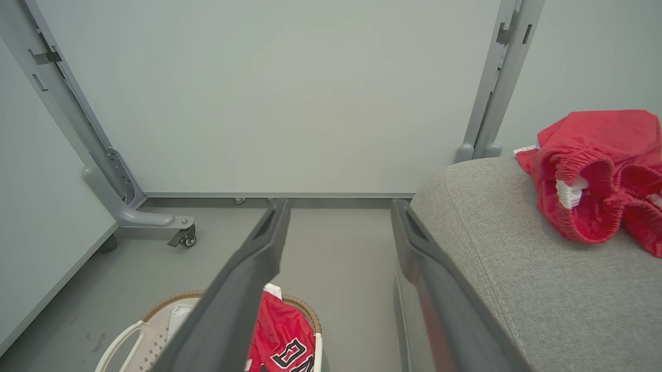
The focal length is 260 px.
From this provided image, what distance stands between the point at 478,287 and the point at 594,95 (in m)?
0.632

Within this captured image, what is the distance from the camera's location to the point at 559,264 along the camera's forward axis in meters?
0.219

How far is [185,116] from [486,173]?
0.673 metres

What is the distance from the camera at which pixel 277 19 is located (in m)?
0.505

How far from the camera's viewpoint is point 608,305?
18.3 centimetres

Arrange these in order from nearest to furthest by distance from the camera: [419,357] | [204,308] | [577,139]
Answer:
[204,308]
[577,139]
[419,357]

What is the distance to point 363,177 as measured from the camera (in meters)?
0.721

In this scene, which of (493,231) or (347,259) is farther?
(347,259)

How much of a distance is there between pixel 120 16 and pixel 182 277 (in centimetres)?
61.0

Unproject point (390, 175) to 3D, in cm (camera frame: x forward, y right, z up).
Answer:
(71.2, 16.9, 3.0)

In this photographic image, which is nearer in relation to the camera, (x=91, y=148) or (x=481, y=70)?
(x=481, y=70)

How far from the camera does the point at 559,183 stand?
0.735ft

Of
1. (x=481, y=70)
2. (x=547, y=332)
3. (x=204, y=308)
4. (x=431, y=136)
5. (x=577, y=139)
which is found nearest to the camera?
(x=204, y=308)

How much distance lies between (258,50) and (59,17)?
44.6cm

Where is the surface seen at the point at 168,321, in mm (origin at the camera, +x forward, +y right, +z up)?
(425, -277, -231)

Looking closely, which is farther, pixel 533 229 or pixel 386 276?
pixel 386 276

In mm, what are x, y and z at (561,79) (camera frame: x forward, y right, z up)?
(536, 510, 236)

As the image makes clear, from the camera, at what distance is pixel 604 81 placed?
0.529m

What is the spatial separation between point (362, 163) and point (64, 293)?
83.8cm

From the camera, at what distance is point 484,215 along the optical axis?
290mm

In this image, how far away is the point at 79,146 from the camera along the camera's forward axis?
1.900 feet

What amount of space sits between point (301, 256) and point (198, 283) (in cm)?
26.0

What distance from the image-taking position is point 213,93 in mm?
600
